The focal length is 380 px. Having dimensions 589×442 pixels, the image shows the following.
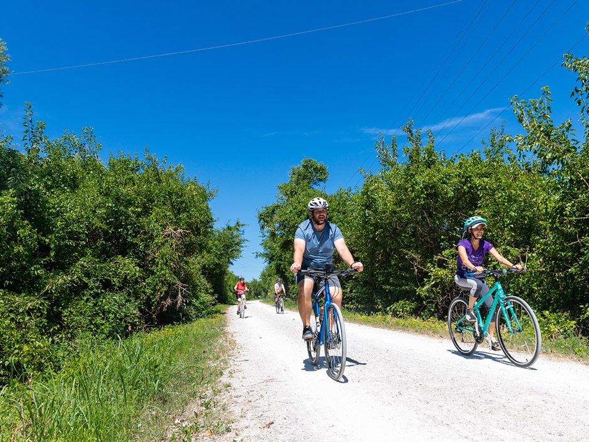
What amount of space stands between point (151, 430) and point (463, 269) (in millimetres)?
4812

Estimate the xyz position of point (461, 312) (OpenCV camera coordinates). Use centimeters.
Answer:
(277, 151, 614)

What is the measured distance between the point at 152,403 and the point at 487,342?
5020mm

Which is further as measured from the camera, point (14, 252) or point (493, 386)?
point (14, 252)

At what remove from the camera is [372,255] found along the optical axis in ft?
64.9

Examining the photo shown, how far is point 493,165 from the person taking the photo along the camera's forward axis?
47.8ft

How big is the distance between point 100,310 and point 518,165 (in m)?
16.1

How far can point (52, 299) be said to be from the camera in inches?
513

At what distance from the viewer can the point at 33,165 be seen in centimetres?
1708

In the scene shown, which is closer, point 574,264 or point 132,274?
point 574,264

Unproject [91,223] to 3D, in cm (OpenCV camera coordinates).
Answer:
(-804, 11, 1520)

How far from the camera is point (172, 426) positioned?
3.60 meters

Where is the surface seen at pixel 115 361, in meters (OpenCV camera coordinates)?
(-2.55, 2.00, 5.45)

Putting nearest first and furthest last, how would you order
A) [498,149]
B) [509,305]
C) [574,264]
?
[509,305], [574,264], [498,149]

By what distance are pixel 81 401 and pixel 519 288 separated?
9.98m

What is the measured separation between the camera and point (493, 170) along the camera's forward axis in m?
14.2

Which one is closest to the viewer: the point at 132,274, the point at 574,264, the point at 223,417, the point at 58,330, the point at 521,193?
the point at 223,417

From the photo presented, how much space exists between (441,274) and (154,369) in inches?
425

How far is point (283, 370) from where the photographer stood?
564 centimetres

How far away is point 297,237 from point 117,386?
9.49 feet

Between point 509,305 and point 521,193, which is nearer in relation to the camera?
point 509,305

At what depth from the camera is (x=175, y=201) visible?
21.9 metres

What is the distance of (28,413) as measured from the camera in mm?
3880
